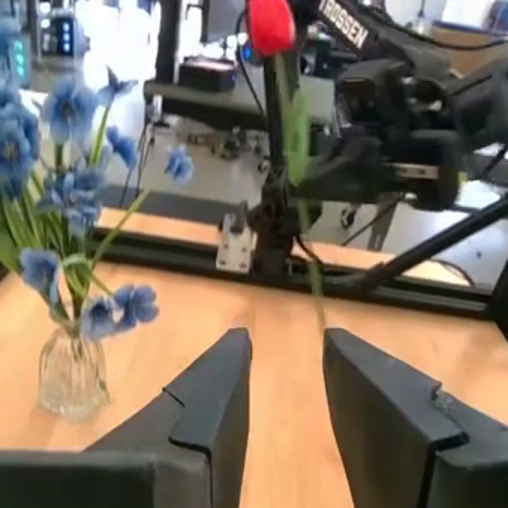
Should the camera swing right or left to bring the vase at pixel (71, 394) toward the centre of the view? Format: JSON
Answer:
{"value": "left"}
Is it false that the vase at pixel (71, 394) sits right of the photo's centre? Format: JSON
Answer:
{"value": "yes"}
